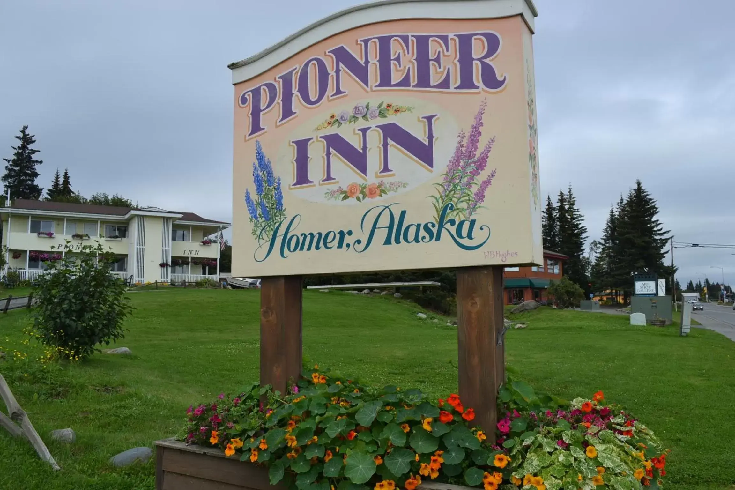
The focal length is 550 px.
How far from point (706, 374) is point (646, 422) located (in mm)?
4981

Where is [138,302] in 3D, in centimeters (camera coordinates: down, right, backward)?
(278, -1103, -2647)

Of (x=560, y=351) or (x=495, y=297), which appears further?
(x=560, y=351)

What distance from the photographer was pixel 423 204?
382 centimetres

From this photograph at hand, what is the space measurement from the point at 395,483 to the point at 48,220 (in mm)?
44137

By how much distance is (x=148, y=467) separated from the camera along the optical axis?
531 centimetres

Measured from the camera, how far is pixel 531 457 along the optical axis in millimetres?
3039

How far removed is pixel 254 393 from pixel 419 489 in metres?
1.77

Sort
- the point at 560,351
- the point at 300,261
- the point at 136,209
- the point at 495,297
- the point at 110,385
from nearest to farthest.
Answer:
the point at 495,297
the point at 300,261
the point at 110,385
the point at 560,351
the point at 136,209

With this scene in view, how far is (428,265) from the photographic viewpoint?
3.71m

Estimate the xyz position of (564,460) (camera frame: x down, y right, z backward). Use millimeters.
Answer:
(1161, 1060, -2955)

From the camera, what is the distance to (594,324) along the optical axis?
24547mm

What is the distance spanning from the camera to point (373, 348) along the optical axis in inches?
635

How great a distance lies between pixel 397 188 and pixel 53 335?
30.5ft

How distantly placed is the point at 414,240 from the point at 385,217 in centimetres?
29

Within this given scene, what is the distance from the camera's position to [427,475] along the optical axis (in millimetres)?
3209

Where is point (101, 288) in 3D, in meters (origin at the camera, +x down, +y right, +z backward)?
(0.88, -5.34, -11.03)

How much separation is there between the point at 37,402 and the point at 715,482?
824 centimetres

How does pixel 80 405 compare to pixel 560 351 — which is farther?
pixel 560 351

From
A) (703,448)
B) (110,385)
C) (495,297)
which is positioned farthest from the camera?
(110,385)

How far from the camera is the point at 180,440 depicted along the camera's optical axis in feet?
14.1

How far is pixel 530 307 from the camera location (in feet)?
123

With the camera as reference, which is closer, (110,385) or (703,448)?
(703,448)
